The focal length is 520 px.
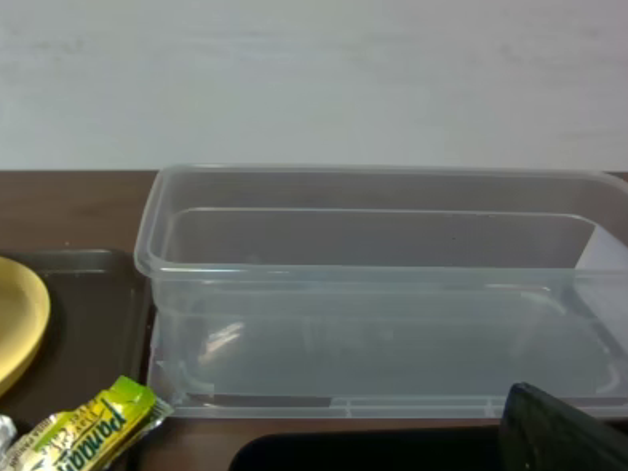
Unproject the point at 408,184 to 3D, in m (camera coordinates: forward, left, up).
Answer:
(0.375, -0.064, 0.035)

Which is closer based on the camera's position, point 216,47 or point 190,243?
point 190,243

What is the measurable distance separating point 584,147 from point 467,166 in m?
0.137

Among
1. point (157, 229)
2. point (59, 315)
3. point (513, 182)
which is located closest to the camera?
point (157, 229)

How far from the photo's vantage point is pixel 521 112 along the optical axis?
2.074ft

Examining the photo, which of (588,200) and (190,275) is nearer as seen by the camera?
(190,275)

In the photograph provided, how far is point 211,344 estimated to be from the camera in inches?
11.20

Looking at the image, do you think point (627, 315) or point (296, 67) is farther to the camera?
point (296, 67)

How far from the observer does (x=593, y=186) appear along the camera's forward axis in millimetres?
386

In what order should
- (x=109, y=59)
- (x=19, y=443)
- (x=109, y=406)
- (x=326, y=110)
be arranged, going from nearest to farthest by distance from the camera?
(x=19, y=443)
(x=109, y=406)
(x=109, y=59)
(x=326, y=110)

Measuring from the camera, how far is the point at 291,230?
0.372m

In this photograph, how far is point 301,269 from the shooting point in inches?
10.27

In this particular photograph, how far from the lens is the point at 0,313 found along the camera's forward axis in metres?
0.330

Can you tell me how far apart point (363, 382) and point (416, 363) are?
33 mm

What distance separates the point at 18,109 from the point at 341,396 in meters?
0.474

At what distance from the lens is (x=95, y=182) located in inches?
21.77

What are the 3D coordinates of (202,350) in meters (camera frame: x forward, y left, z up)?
(0.286, 0.064, -0.065)

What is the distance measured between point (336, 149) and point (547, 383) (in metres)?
0.360

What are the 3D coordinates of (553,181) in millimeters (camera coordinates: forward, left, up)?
(391, -165, 38)

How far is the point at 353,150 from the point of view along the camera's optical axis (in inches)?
24.53

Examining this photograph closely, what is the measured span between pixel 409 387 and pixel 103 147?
0.437 metres

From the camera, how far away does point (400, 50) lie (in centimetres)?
57.4

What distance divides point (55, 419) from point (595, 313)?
11.47 inches
